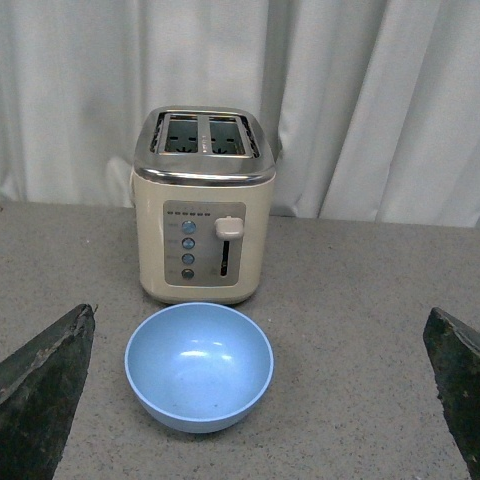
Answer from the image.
Input: Sideways, where's the blue bowl at 200,367 compared to the fingertips (millimeters)? Count left as positive.
Output: +29
Input: How far should I advance the hand so its fingertips are level with the blue bowl at 200,367 (millimeters)?
Output: 220
